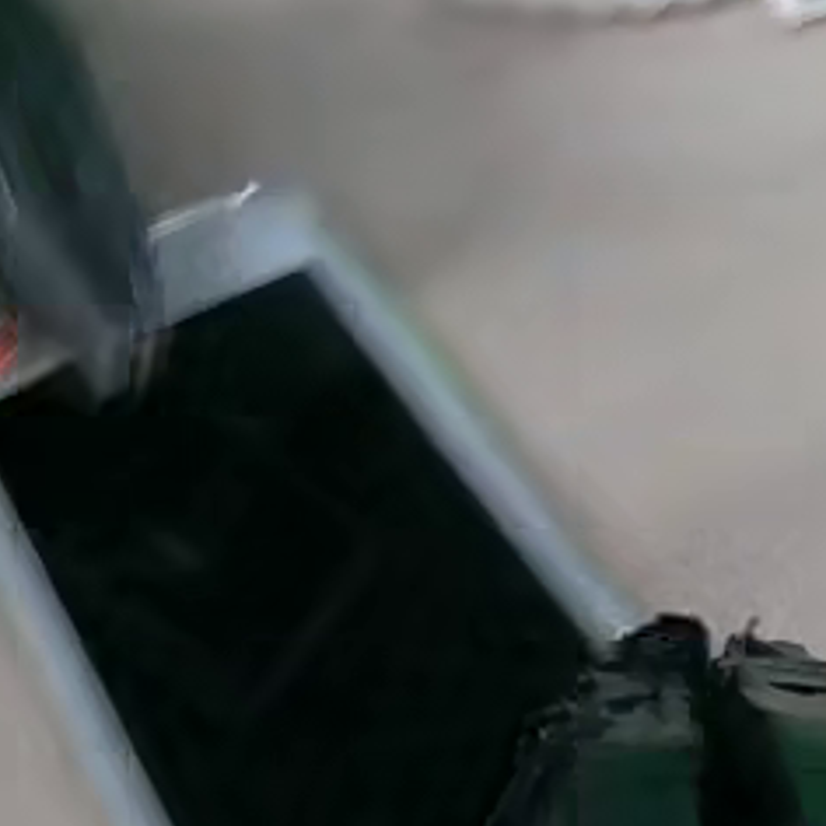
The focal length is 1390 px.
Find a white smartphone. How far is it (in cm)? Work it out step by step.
Location: (372, 687)
Edges: (84, 760), (561, 526)
Span in the image = √((561 − 84)² + (760 − 526)²) = 531 px
Actual span ≈ 6.0 cm
Depth = focal length × actual span / span in the image = 1390 × 6.0 / 531 = 15.7 cm
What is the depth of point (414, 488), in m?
0.17
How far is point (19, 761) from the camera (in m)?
0.15
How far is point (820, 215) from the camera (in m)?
0.20
